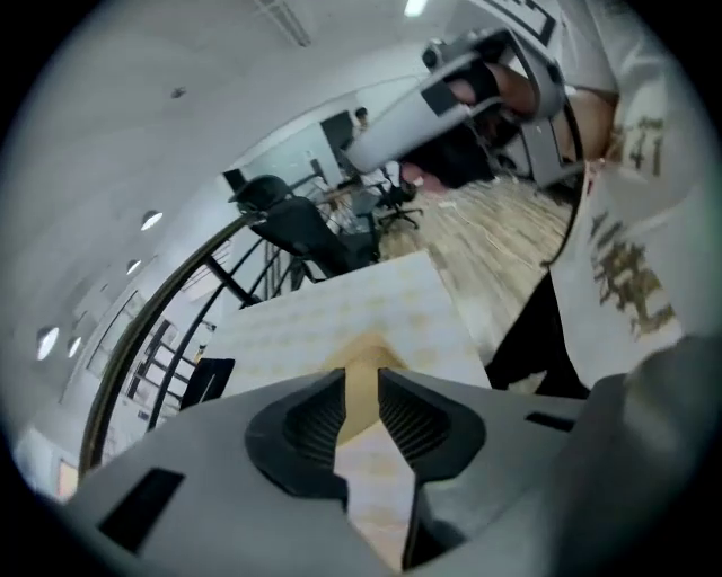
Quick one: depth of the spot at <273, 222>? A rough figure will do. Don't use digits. Seventy-six centimetres.
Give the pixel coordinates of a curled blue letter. Not visible.
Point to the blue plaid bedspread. Not found.
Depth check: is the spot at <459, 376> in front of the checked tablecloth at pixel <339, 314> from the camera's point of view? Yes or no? Yes.
